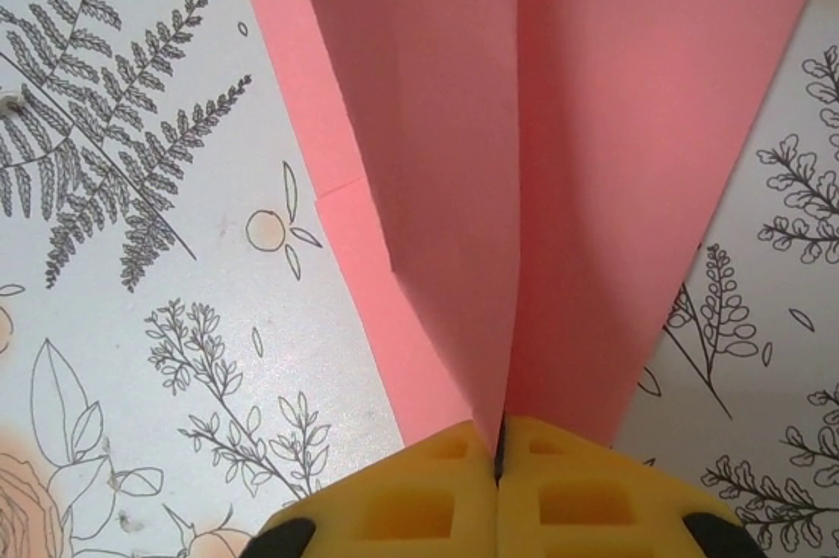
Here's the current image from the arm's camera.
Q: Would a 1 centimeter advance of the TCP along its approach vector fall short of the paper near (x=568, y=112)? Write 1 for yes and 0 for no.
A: 1
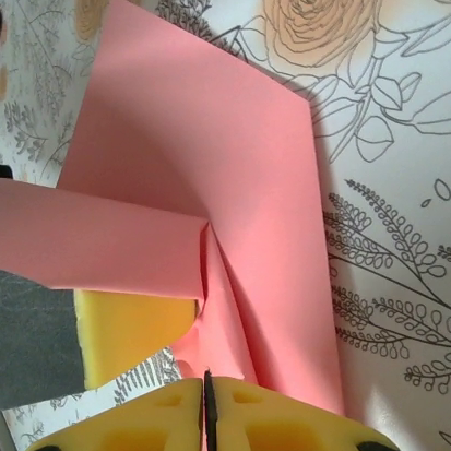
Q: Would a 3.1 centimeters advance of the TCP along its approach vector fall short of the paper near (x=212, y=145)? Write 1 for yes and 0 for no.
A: 1
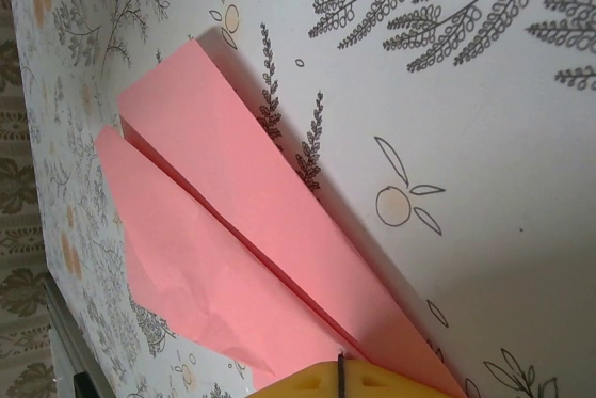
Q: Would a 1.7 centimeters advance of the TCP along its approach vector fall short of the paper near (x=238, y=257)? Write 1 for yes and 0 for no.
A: 1
